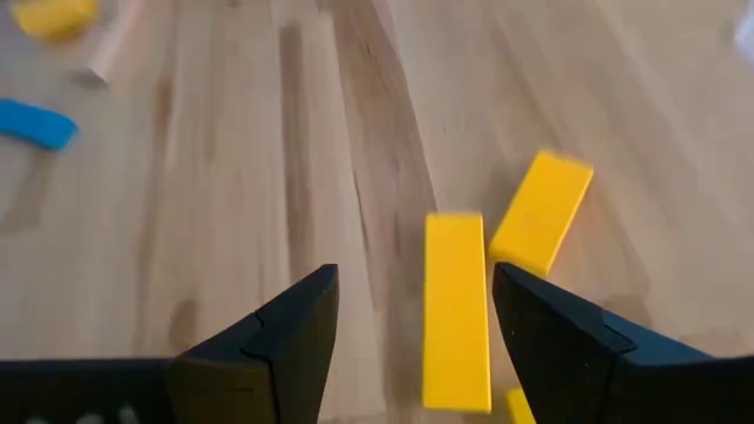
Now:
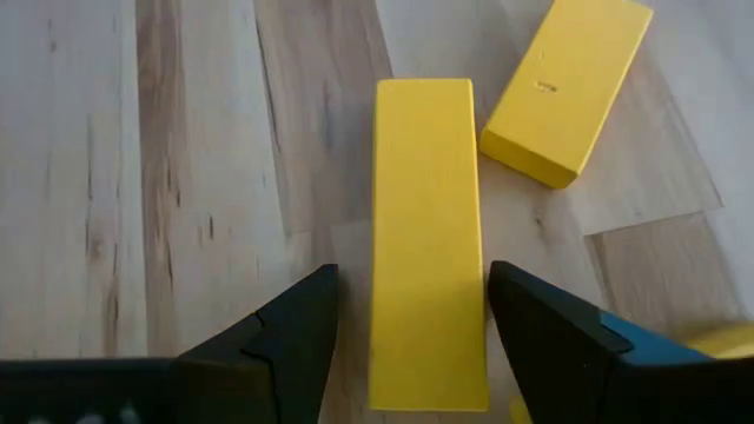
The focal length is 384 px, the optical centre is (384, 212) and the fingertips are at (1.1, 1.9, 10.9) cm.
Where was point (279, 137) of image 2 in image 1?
[369, 249]
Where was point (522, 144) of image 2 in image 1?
[513, 251]
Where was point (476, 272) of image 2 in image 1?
[484, 326]
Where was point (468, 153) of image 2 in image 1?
[479, 259]
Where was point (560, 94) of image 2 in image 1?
[536, 221]
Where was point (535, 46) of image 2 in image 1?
[521, 191]
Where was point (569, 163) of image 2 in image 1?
[541, 262]
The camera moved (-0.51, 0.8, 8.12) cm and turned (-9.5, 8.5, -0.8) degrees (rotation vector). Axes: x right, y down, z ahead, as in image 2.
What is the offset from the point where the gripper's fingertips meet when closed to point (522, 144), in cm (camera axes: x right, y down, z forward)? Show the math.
In image 1: (513, 251)
Lens distortion: small
Without the rotation = (513, 251) rotated by (9.5, -8.5, 0.8) degrees = (452, 188)
Parallax in x = 452 - 522 = -70 px
Pixels from centre = 452 - 384 = 68 px
Depth = (focal length × move right - pixels from centre × move ahead) / parallax = (384 × (-0.51) - 68 × 8.12) / (-70) = (-195.84 - 552.16) / (-70) = -748 / (-70) = 10.7 cm
Right of the camera = (x - centre x) × depth / focal length = (522 - 384) × 10.7 / 384 = 3.8 cm
Down from the camera = (y - centre y) × depth / focal length = (144 - 212) × 10.7 / 384 = -1.9 cm
From the fingertips = (right, down, depth) - fingertips = (3.8, -1.9, 10.7) - (1.1, 1.9, 10.9) = (2.7, -3.8, -0.2) cm
Between the fingers? no
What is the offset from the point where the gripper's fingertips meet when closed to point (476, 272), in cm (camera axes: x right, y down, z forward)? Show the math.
In image 1: (484, 326)
Lens distortion: small
Without the rotation = (484, 326) rotated by (9.5, -8.5, 0.8) degrees = (422, 258)
Parallax in x = 422 - 476 = -54 px
Pixels from centre = 422 - 384 = 38 px
Depth = (focal length × move right - pixels from centre × move ahead) / parallax = (384 × (-0.51) - 38 × 8.12) / (-54) = (-195.84 - 308.56) / (-54) = -504.4 / (-54) = 9.3 cm
Right of the camera = (x - centre x) × depth / focal length = (476 - 384) × 9.3 / 384 = 2.2 cm
Down from the camera = (y - centre y) × depth / focal length = (272 - 212) × 9.3 / 384 = 1.5 cm
From the fingertips = (right, down, depth) - fingertips = (2.2, 1.5, 9.3) - (1.1, 1.9, 10.9) = (1.1, -0.4, -1.6) cm
Between the fingers? yes
